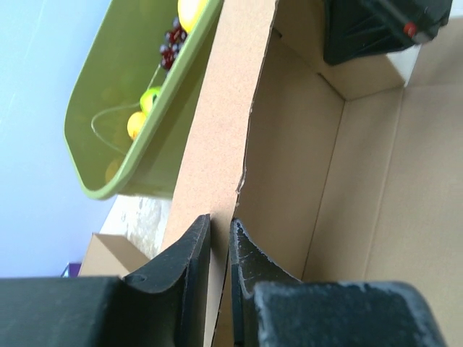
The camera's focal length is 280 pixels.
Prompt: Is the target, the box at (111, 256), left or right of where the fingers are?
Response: left

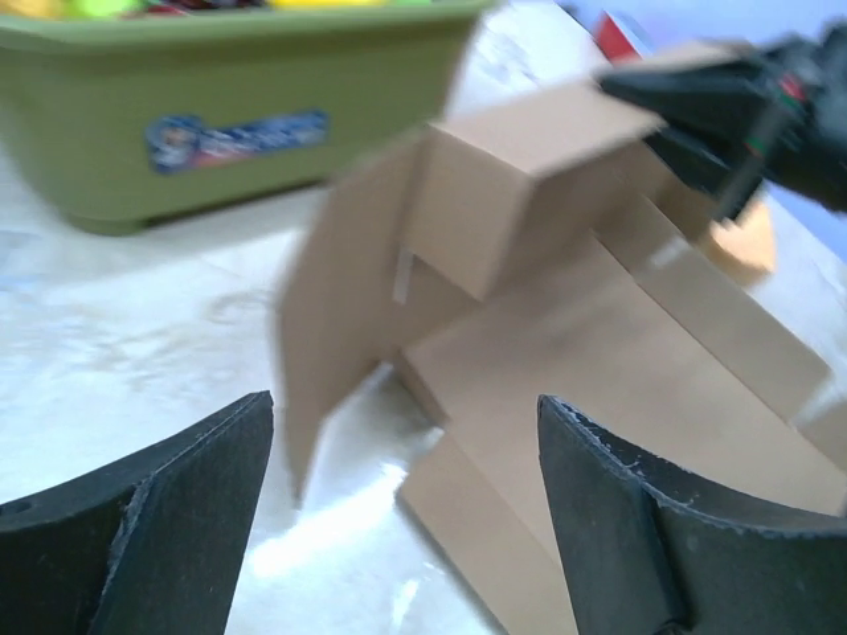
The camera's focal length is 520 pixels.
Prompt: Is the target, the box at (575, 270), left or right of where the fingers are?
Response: right

